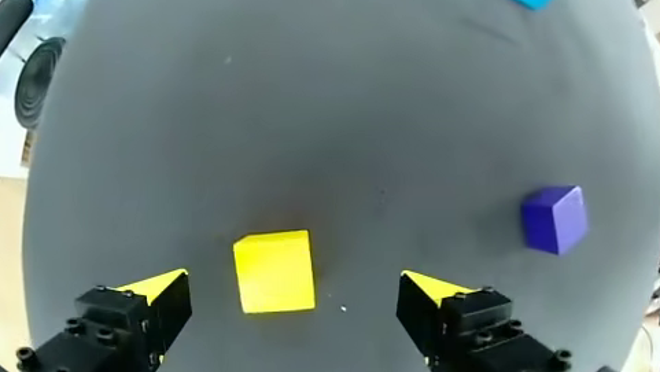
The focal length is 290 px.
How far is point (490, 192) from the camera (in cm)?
13.4
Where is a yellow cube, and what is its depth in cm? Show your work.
Location: (272, 262)
Opposite edges: (237, 277), (310, 269)
Size in the image = sqrt((310 - 237)^2 + (277 - 269)^2) = 73 px
True size ≈ 2.9 cm
Distance from the camera = focal length * true size / size in the image = 290 * 2.9 / 73 = 11.5 cm
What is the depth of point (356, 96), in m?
0.144
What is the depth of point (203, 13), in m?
0.156
